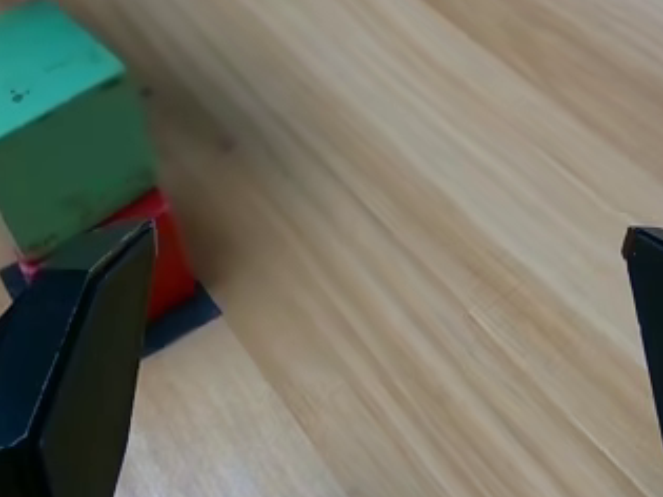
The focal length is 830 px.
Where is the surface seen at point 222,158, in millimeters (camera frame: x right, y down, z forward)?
(-35, -29, 267)

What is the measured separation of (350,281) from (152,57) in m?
0.125

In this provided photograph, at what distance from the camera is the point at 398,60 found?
0.961 feet

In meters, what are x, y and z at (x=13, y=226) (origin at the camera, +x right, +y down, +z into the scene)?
(-0.072, -0.005, 0.187)

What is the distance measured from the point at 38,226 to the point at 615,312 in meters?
0.149

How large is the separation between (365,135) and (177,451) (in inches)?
4.68

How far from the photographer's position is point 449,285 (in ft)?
0.762

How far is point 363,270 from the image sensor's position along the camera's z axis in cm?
23.7

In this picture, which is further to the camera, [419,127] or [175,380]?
[419,127]

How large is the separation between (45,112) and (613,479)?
15.2 centimetres

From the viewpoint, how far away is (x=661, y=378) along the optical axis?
118mm

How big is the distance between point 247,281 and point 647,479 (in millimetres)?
115

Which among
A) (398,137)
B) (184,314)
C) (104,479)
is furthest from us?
(398,137)

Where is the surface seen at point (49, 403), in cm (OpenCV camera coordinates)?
(-2.9, 1.6, 8.4)

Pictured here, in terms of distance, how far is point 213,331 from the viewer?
0.745 feet

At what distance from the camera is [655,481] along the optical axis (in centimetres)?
19.5

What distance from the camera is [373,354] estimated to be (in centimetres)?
22.0

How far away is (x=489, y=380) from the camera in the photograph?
0.214 m

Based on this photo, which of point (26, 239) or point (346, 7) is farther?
point (346, 7)

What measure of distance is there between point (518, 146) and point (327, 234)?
0.069m

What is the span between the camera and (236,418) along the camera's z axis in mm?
211

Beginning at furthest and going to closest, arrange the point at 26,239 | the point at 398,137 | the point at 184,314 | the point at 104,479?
the point at 398,137
the point at 184,314
the point at 26,239
the point at 104,479

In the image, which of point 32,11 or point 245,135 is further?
point 245,135
